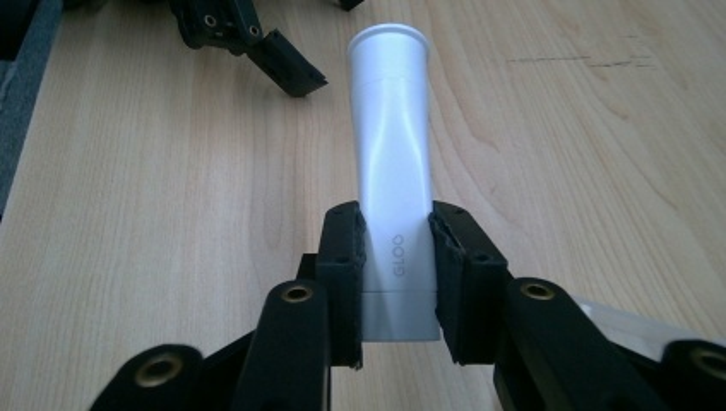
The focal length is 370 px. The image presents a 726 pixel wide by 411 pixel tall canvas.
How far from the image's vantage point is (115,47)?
22.7 cm

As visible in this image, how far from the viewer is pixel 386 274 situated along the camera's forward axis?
3.25 inches

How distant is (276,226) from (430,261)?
11.9 centimetres

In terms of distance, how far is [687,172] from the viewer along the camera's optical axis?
0.226 metres

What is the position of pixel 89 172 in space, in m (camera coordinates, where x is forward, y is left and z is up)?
(0.190, 0.140, 0.017)

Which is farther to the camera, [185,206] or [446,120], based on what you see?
[446,120]

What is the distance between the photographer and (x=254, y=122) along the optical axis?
0.212m

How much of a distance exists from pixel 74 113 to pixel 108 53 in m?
0.046

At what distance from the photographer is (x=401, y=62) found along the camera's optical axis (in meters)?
0.097

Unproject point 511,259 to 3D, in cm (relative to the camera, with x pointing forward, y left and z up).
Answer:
(19.1, -7.7, -2.8)

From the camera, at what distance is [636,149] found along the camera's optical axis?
0.230 metres

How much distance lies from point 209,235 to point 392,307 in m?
0.130

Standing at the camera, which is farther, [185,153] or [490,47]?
[490,47]

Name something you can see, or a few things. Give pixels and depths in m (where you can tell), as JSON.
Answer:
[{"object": "white tube", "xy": [392, 161]}, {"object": "counter", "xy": [581, 154], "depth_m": 0.224}]

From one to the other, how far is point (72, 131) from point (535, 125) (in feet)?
0.872

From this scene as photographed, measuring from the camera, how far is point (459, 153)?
0.710 ft

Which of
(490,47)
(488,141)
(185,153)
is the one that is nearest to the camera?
(185,153)

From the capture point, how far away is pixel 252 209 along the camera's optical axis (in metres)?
0.190
